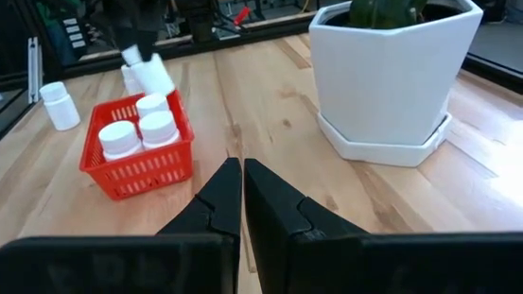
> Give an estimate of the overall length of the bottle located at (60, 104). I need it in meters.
Approximately 0.076 m.
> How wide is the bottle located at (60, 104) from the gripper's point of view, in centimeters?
Probably around 4.2 cm.
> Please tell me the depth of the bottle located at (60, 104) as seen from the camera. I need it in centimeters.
Approximately 47.8 cm.
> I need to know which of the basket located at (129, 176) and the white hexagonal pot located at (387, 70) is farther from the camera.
The basket is further.
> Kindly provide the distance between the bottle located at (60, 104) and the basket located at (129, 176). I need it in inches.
~9.5 in
